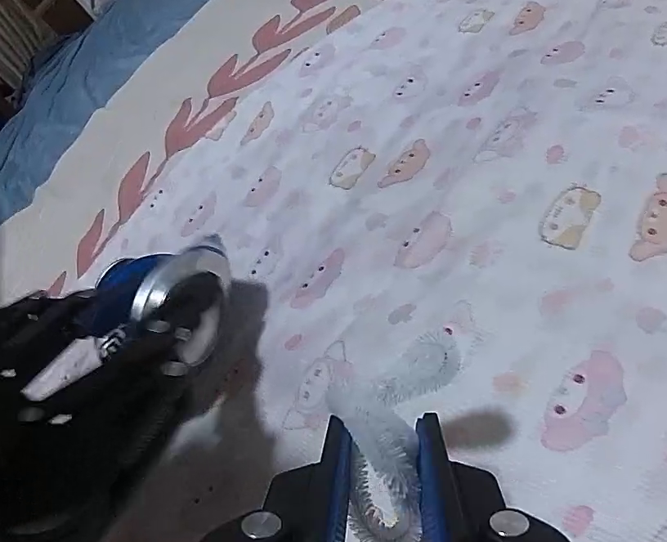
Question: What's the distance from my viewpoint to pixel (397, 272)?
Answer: 21.5 cm

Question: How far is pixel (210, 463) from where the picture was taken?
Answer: 20.7 cm

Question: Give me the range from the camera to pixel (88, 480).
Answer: 12.8 cm

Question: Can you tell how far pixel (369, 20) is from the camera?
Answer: 38.3 cm

